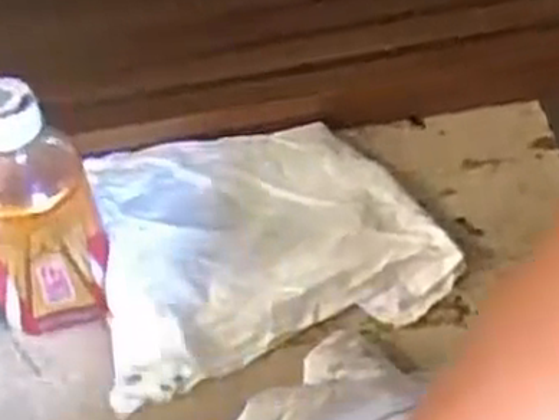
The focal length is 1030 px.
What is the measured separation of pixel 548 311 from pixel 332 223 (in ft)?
0.801

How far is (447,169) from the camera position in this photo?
1.954ft

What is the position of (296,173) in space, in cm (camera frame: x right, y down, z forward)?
(0.9, -2.0, 57.0)

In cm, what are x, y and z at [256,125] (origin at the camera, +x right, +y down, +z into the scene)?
(-1.3, -4.9, 60.2)

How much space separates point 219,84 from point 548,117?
20.2cm

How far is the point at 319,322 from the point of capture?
0.517m

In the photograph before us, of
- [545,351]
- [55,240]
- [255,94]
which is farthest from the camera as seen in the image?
[255,94]

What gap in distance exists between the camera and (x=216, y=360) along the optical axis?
19.79 inches

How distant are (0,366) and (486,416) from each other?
0.288 m

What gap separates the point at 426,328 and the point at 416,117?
0.160 metres

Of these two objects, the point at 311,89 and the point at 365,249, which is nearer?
the point at 365,249

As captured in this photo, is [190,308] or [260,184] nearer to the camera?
[190,308]

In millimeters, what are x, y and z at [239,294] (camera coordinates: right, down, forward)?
(-20, 42, 513)

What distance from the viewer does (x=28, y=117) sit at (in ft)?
1.465

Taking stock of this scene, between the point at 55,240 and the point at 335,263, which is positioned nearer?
the point at 55,240

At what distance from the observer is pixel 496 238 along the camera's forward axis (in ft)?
1.833

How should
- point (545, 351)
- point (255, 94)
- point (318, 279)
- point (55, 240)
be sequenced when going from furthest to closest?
point (255, 94) → point (318, 279) → point (55, 240) → point (545, 351)

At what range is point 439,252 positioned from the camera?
53.3cm

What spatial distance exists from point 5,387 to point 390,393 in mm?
193

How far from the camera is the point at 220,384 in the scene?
0.497 metres

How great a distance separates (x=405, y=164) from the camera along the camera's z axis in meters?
0.596

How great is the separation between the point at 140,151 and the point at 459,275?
0.189 m

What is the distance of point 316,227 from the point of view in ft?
1.785
